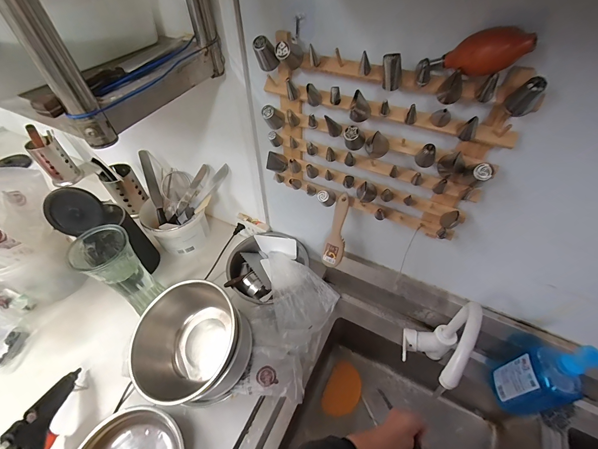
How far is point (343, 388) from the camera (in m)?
0.86
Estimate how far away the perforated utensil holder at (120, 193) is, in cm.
96.2
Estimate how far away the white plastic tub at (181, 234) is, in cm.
89.1
